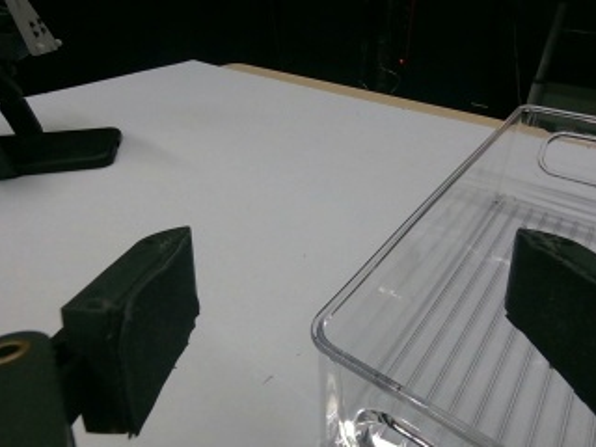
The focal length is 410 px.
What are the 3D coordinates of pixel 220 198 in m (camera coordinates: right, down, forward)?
(-0.061, -0.020, 0.323)

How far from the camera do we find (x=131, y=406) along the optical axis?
0.07 meters

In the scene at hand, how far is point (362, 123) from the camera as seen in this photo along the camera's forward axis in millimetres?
448

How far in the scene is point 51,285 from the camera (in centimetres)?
24.4

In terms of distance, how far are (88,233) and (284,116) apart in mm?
262

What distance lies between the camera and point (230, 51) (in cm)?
153.2

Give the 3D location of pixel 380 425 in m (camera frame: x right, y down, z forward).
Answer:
(0.024, 0.059, 0.117)

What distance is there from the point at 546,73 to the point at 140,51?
1.38 meters

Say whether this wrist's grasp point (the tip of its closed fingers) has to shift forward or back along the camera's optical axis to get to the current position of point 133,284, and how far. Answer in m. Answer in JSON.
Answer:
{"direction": "back", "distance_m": 0.045}

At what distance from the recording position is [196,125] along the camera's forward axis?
17.67 inches

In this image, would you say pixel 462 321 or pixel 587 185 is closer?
pixel 462 321

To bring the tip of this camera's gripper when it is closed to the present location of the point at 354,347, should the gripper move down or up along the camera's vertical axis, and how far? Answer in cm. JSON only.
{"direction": "down", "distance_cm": 4.1}

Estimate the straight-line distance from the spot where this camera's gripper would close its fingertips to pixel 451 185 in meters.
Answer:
0.10

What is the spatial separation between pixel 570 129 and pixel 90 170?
1.257ft

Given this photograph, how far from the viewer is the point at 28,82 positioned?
1011 mm

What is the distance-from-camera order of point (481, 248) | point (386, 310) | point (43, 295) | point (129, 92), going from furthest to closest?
point (129, 92) > point (481, 248) > point (43, 295) > point (386, 310)

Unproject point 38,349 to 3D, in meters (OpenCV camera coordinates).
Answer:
(-0.036, 0.017, 0.057)

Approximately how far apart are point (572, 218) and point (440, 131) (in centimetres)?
17.8

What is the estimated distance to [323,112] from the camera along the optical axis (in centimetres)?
47.9

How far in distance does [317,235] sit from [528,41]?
1728 millimetres

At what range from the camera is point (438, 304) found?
0.22 meters

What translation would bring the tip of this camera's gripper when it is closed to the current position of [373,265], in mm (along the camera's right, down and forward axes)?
(12, 8, 26)

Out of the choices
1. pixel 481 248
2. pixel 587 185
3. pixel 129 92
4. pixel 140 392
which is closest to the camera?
pixel 140 392

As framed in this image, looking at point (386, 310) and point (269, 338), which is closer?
point (386, 310)

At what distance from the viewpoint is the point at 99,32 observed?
1.11 m

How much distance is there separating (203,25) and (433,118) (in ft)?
3.90

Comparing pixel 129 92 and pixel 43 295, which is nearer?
pixel 43 295
